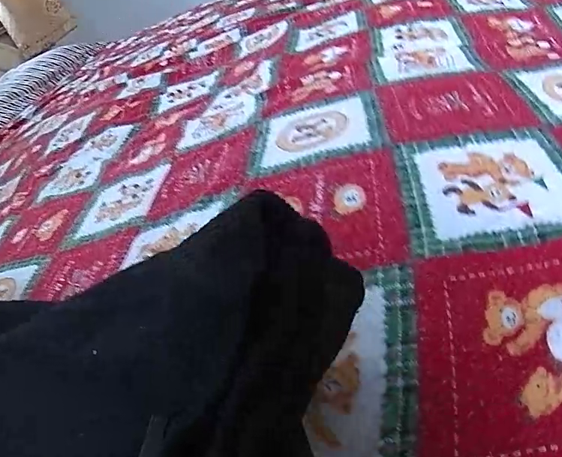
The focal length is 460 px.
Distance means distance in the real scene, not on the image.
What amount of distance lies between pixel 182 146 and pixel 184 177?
69 mm

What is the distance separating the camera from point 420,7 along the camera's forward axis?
1.534 feet

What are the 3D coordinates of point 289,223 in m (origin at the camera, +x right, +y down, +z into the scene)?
(0.003, -0.002, 0.156)

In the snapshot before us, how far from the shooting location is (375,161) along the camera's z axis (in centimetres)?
25.9

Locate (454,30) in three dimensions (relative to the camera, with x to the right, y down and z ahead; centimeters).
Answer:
(17.1, -19.7, 39.9)

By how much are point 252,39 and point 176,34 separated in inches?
16.06

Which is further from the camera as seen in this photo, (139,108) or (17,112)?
(17,112)

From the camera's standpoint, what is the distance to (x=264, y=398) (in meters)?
0.120

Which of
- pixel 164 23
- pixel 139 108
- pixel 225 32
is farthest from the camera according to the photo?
pixel 164 23

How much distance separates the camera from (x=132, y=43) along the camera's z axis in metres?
1.220

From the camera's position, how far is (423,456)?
0.124 meters

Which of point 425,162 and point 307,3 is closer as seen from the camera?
point 425,162

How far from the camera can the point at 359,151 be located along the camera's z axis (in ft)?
0.898

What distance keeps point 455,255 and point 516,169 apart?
71mm

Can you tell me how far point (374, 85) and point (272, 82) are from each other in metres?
0.125

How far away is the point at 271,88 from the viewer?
42.7 centimetres

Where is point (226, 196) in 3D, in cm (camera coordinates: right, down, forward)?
(-3.4, -2.0, 29.2)

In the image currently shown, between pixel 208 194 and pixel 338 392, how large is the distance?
0.611 feet

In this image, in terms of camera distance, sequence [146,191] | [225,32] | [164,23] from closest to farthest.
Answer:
[146,191], [225,32], [164,23]

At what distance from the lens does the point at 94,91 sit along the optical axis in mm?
766

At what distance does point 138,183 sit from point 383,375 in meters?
0.292

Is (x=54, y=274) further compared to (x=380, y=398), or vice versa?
(x=54, y=274)

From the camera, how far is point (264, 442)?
110 millimetres
